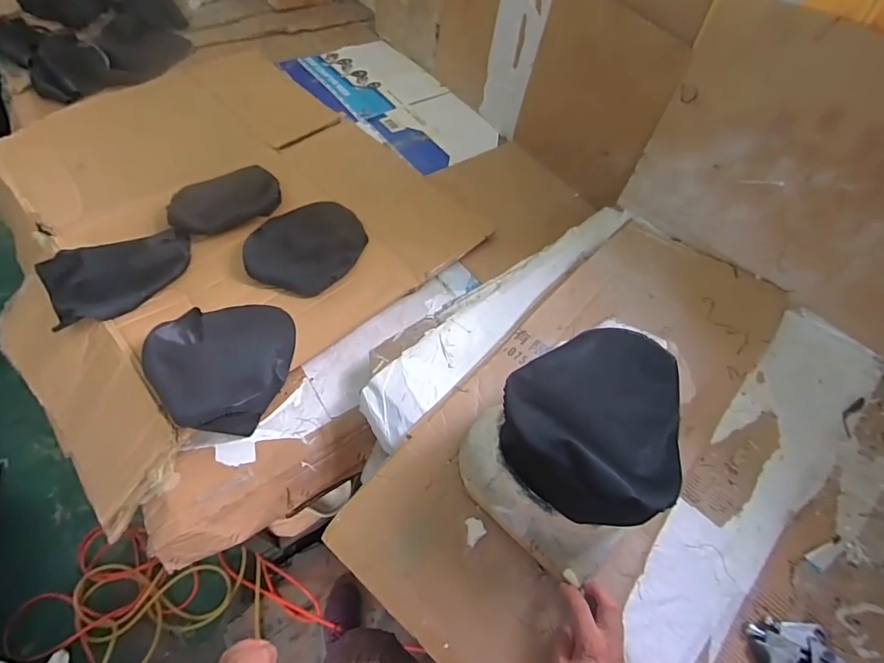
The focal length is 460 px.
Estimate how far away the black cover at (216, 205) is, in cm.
106.2
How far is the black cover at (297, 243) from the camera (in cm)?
105.5
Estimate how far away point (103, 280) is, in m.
0.939
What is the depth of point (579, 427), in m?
0.584
